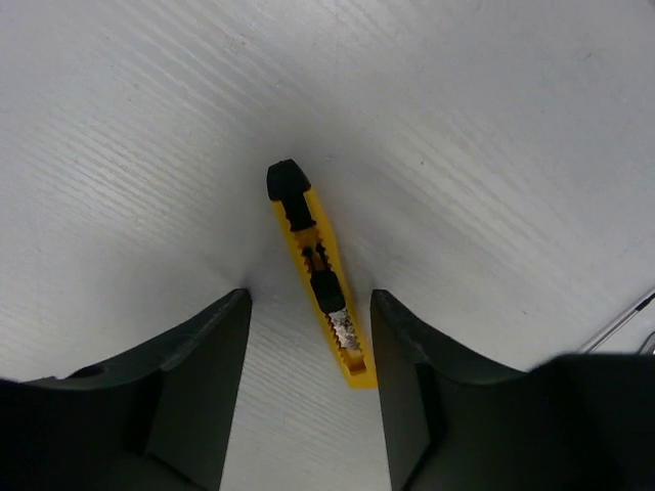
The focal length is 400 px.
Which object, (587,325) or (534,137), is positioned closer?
(534,137)

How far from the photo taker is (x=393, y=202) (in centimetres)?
13.7

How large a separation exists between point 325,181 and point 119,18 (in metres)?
0.074

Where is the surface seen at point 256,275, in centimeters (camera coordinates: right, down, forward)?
(-2.4, 0.9, 14.6)

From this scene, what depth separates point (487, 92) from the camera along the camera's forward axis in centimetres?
12.4

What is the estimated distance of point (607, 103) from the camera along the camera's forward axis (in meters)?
0.128

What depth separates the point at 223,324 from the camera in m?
0.110

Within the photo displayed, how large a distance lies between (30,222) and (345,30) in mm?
118

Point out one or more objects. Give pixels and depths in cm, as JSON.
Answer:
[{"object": "yellow knife", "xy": [312, 261], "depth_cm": 14.0}]

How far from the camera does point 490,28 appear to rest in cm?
11.7

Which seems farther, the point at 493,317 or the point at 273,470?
the point at 273,470

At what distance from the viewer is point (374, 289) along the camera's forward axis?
5.57 inches

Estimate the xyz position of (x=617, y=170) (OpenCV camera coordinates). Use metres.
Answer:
(0.103, -0.029, 0.138)

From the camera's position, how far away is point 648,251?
0.503 feet

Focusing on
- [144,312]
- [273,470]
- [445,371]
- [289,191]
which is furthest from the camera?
[273,470]

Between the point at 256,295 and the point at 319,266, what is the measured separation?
1.07 inches

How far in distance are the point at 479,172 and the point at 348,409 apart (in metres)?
0.114

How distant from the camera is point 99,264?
5.49 inches
